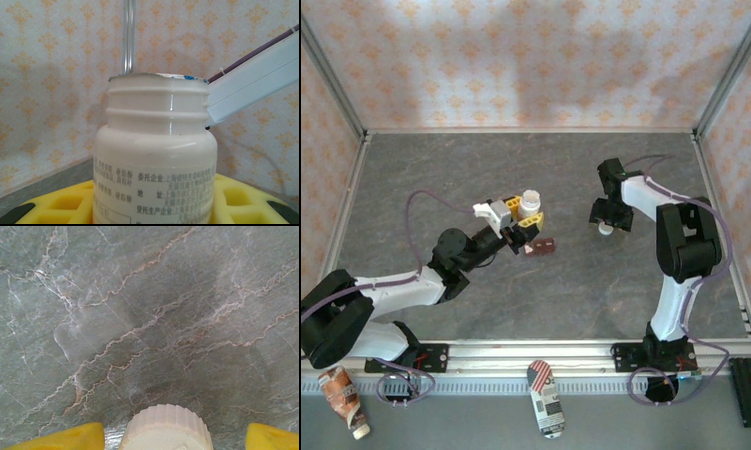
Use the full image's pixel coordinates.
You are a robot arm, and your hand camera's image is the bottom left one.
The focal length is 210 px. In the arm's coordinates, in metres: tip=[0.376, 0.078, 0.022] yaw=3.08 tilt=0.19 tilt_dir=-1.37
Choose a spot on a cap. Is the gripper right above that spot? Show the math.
Cap: pixel (166, 447)
Where the gripper would land: (175, 433)
Offset right in the image ≈ -0.004 m
Offset up in the image ≈ 0.001 m
Image right, in the arm's axes = (cos(yaw), sin(yaw)) = (cos(3.08), sin(3.08)) = (-0.998, 0.062)
Image up, in the arm's axes = (-sin(yaw), cos(yaw)) = (-0.062, -0.998)
Move = offset right × image right + offset up × image up = -0.004 × (-0.998, 0.062) + 0.001 × (-0.062, -0.998) = (0.004, -0.001) m
Target = tip + move = (0.376, 0.078) + (0.004, -0.001) = (0.380, 0.077) m
Length of the move = √(0.004² + (-0.001)²) = 0.004 m
Lined up (within 0.02 m)? 0.004 < 0.02, so yes
